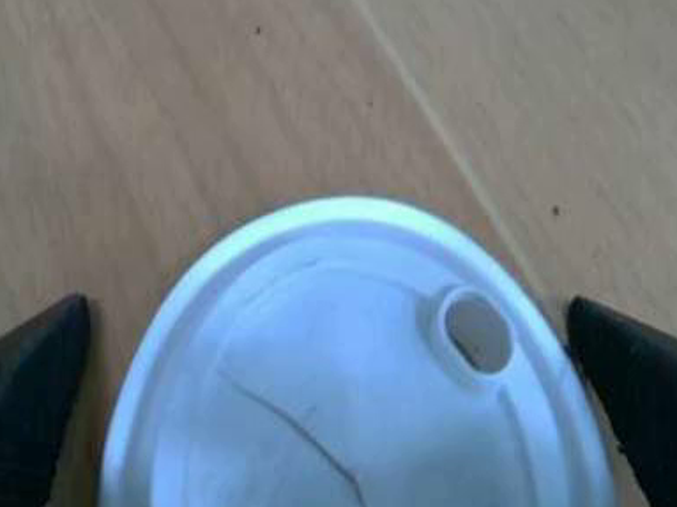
how far away is pixel (69,458) from the camera in this shot
Report lengths in mm. No need to be exact. Leave out the unit. 122
what is distance of pixel (375,129) to the camera
Report lengths in mm. No need to be exact. Leave out the unit. 158
Guess how far the floor seen at (62,89) is from the lens. Report lengths in mm. No need to be exact. Leave out the unit. 158
Please identify which of pixel (85,317) and pixel (179,45) is nearest the camera. pixel (85,317)
